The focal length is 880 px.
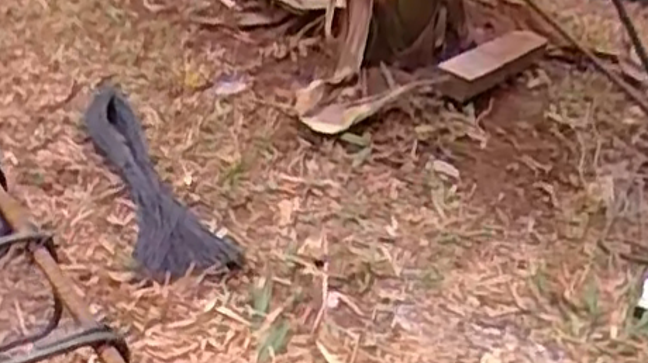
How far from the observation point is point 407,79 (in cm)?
117.9

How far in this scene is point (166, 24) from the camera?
1.316 m

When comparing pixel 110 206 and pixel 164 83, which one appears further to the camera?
pixel 164 83

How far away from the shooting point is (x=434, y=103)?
115.5 cm

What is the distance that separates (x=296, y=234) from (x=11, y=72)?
21.26 inches

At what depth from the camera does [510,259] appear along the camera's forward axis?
41.38 inches

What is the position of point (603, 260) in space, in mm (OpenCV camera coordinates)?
(329, 94, 1064)

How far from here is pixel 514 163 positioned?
3.811 feet

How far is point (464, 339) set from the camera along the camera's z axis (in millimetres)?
948

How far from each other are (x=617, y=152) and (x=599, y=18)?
0.814 feet

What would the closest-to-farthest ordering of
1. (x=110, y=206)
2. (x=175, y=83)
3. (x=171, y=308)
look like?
(x=171, y=308)
(x=110, y=206)
(x=175, y=83)

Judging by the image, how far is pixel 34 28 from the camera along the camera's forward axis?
1.400 meters

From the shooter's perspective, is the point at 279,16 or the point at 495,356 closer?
the point at 495,356

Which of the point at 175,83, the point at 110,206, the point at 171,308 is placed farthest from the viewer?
the point at 175,83

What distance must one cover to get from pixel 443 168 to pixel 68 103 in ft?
1.692

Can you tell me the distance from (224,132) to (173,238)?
220 millimetres

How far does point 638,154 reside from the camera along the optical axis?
1204 mm

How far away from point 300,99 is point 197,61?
202mm

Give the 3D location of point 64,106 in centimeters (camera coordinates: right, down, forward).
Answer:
(-35.7, -10.4, 119.4)

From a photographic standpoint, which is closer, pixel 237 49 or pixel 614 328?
pixel 614 328

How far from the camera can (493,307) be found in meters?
0.987

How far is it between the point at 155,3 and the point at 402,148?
1.673ft

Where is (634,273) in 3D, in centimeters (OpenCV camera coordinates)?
(35.7, 10.7, 104.2)
